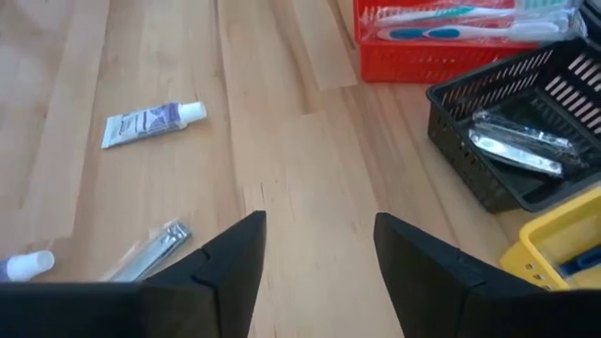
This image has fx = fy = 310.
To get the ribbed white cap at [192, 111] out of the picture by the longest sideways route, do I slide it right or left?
Right

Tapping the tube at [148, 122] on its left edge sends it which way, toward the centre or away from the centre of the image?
Toward the centre

